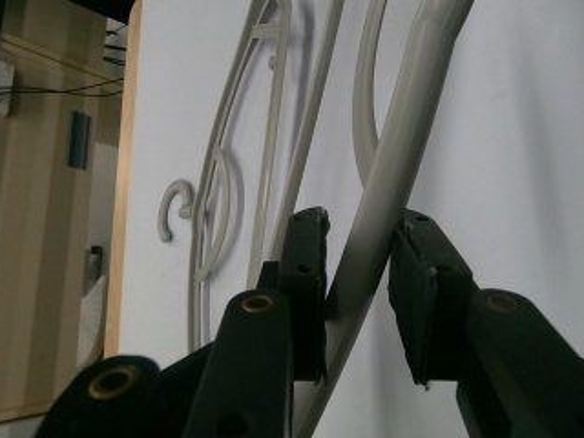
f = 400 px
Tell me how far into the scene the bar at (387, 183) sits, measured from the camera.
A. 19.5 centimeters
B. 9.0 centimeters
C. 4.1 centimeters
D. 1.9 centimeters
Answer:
B.
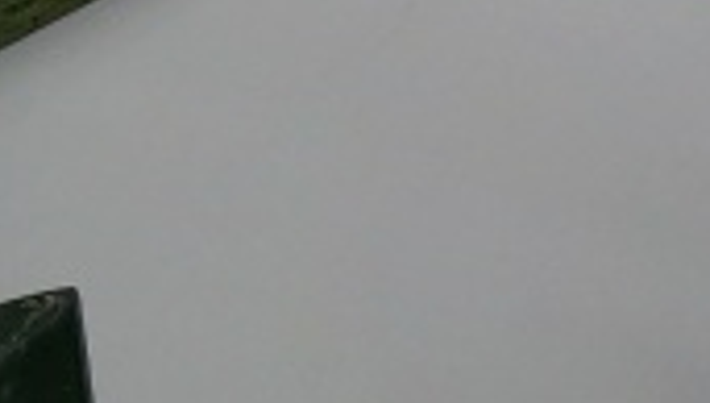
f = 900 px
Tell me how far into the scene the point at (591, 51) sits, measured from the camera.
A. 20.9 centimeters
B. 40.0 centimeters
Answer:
B.
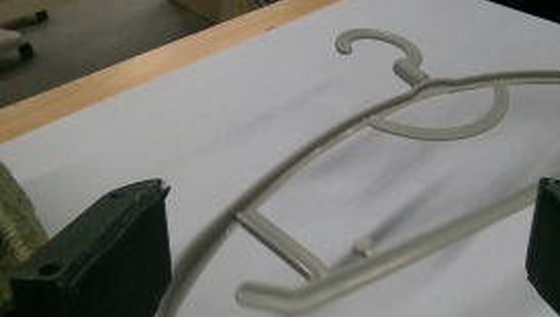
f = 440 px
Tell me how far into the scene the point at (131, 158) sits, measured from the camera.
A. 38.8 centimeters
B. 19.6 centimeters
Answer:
A.
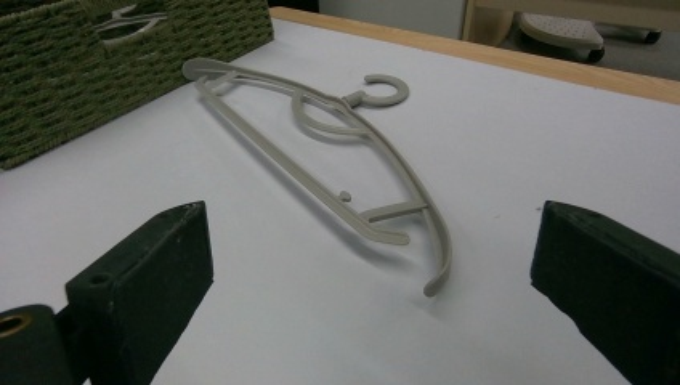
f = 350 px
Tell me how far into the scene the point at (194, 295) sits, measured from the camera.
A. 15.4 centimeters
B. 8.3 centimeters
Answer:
B.
